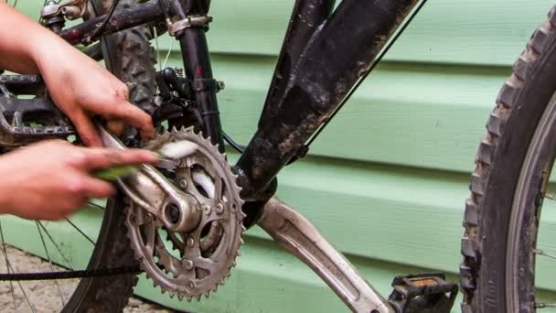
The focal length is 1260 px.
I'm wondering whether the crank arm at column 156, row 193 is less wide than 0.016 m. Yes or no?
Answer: No.
